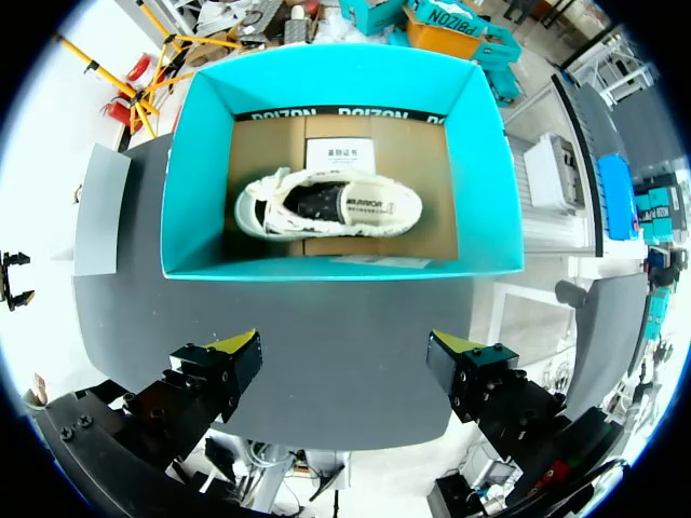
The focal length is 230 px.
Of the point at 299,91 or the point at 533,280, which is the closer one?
the point at 299,91

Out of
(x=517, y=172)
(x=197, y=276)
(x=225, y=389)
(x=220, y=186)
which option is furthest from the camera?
(x=517, y=172)

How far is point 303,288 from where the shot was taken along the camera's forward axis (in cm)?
34.9

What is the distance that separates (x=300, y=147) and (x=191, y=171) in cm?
18.1

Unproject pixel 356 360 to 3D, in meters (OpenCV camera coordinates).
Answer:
(0.018, 0.174, 0.352)

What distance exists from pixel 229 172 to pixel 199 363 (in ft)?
1.188

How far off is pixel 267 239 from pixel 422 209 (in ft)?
0.790

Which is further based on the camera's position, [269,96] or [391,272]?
[269,96]

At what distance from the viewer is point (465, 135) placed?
277mm

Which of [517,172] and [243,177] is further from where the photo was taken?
[517,172]

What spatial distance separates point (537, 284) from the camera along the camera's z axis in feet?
3.331

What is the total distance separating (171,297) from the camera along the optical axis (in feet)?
1.140

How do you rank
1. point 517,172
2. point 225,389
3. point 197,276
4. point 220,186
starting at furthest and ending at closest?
point 517,172 → point 220,186 → point 197,276 → point 225,389

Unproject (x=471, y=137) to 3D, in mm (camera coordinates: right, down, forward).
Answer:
(183, -174, 265)

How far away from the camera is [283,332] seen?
0.350m

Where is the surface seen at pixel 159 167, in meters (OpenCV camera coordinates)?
(-0.407, -0.193, 0.345)

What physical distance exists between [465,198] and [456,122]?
0.428 feet

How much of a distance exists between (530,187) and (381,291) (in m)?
1.342

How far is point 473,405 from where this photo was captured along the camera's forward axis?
6.4cm

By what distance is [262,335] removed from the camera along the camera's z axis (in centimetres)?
34.9

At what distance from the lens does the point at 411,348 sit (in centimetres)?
35.2

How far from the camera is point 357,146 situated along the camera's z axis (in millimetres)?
343

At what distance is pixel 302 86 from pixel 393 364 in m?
0.467
